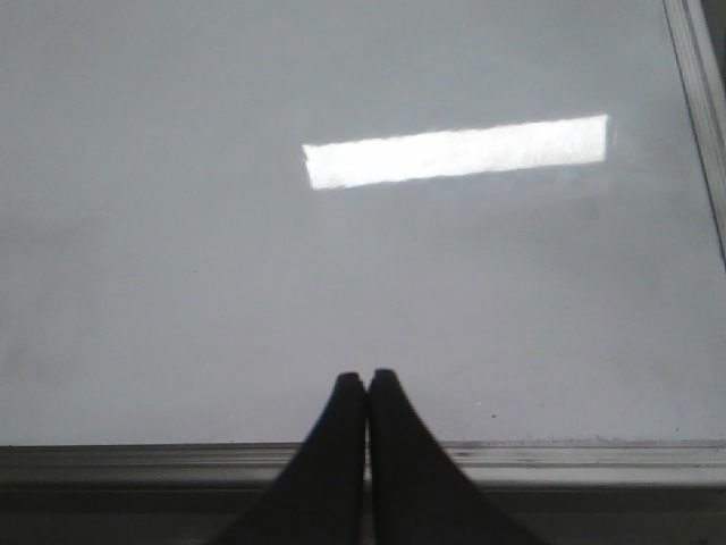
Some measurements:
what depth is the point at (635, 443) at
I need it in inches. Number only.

9.9

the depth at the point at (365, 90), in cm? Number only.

32.5

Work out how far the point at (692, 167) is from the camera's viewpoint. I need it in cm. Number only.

28.7

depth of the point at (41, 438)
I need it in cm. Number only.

28.5

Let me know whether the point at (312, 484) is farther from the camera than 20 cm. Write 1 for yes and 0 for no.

0

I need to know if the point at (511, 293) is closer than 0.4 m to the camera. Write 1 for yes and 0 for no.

1

